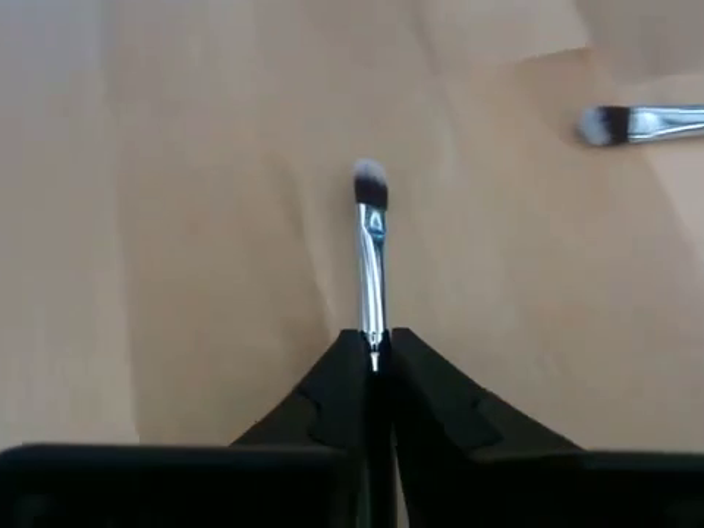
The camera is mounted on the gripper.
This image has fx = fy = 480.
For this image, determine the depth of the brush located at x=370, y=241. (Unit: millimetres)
About 118 millimetres
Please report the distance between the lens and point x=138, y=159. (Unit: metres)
About 0.125 metres
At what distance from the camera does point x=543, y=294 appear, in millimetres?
About 114 millimetres
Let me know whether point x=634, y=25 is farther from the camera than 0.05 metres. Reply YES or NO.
YES
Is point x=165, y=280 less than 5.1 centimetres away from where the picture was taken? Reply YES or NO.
NO
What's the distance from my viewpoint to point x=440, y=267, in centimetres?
About 11.7 centimetres
